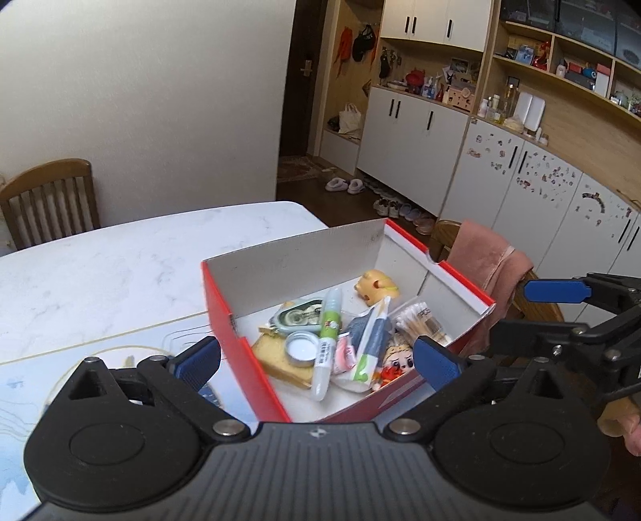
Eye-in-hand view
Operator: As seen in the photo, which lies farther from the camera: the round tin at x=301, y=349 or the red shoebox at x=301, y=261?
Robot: The red shoebox.
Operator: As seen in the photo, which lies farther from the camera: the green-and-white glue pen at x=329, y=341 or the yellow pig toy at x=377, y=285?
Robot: The yellow pig toy.
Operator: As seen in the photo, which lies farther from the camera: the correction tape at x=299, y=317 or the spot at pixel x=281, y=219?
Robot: The spot at pixel x=281, y=219.
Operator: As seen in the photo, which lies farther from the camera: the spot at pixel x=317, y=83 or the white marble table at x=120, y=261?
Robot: The spot at pixel x=317, y=83.
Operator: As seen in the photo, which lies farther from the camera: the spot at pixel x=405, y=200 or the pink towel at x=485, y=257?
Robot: The spot at pixel x=405, y=200.
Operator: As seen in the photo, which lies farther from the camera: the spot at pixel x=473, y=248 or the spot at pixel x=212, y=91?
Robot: The spot at pixel x=212, y=91.
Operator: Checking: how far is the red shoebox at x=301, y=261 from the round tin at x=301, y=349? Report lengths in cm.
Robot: Approximately 13 centimeters.
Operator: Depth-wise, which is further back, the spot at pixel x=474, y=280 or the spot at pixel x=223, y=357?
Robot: The spot at pixel x=474, y=280.
